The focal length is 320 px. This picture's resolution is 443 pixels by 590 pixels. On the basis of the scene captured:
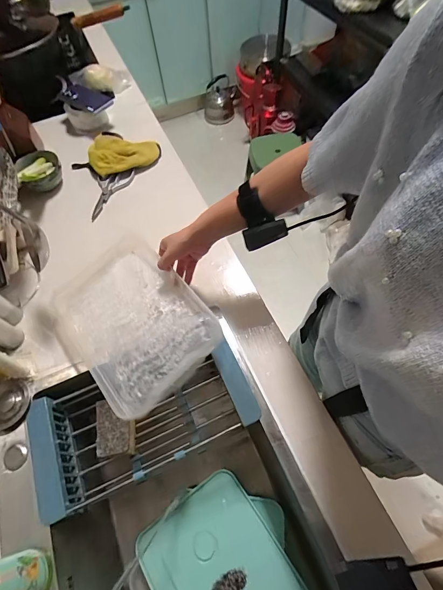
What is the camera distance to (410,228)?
23.1 centimetres

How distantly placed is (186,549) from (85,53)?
5.378 ft

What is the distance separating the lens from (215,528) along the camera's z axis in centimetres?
58.3

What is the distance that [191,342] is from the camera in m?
0.528

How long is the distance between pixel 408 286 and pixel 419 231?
0.042 metres

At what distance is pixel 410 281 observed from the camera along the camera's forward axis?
0.241 meters

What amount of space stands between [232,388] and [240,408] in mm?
35

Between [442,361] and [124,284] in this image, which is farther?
[124,284]

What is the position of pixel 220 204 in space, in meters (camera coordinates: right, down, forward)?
(-0.002, -0.144, 0.507)

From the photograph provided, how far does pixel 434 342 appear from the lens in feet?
0.752

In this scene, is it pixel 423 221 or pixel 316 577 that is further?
pixel 316 577

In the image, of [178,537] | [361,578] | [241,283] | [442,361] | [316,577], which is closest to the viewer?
[442,361]

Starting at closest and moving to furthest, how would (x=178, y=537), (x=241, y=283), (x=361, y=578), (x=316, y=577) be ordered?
(x=361, y=578)
(x=316, y=577)
(x=178, y=537)
(x=241, y=283)

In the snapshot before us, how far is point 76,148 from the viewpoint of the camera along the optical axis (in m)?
1.001

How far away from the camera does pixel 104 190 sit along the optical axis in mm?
813

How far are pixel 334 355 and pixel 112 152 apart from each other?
74.8 cm

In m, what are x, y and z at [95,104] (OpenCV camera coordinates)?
(-0.366, -0.555, 0.924)

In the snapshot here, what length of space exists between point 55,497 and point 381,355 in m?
0.532

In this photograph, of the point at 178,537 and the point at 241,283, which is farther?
the point at 241,283

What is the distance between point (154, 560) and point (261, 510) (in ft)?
0.678

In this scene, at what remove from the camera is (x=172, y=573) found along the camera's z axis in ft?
1.807

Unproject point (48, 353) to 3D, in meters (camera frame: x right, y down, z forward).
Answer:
(-0.335, 0.114, 0.616)

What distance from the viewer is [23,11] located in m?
1.040
